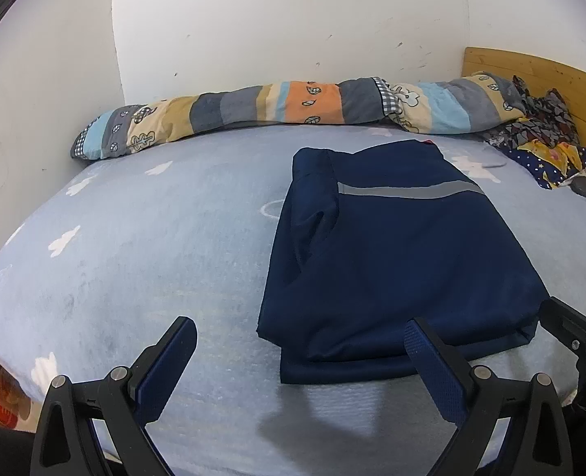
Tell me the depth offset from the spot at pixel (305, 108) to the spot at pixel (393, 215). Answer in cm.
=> -45.4
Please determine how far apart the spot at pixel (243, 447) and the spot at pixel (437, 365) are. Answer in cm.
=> 13.9
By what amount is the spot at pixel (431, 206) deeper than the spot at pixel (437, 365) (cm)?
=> 17.2
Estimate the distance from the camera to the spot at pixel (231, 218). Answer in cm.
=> 34.1
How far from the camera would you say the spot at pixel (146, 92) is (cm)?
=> 108.3
